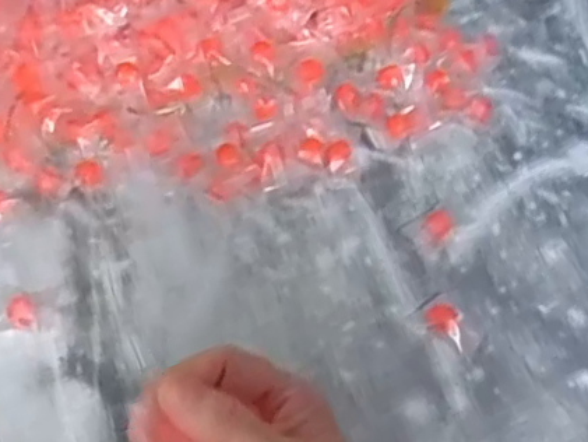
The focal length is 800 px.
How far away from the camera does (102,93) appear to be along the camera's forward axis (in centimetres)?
66.9

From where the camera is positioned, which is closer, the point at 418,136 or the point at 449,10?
the point at 418,136

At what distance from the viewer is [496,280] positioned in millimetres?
595

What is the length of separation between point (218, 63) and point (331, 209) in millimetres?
174

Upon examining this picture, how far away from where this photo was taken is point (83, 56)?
26.15 inches

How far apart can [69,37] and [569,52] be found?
435 millimetres

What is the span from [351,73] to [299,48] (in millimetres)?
50

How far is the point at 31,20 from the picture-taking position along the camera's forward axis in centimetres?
64.3

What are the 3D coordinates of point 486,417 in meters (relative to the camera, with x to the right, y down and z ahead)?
(0.133, 0.135, 0.544)

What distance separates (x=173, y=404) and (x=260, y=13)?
0.444 meters

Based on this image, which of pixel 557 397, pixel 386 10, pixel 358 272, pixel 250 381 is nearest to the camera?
pixel 250 381

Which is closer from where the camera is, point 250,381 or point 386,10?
point 250,381

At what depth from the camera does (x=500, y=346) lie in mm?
570

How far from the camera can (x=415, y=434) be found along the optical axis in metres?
0.540

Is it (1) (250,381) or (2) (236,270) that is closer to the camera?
(1) (250,381)

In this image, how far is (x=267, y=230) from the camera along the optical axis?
2.054 ft

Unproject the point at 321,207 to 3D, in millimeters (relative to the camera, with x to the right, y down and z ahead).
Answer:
(22, -11, 634)

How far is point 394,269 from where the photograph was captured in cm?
60.5

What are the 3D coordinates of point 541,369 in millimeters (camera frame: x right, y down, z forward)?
(175, 105, 558)

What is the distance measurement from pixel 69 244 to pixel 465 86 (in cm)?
35.2

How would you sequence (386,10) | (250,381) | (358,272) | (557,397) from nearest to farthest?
(250,381)
(557,397)
(358,272)
(386,10)

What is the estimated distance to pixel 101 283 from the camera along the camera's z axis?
24.20 inches

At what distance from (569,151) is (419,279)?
0.175m
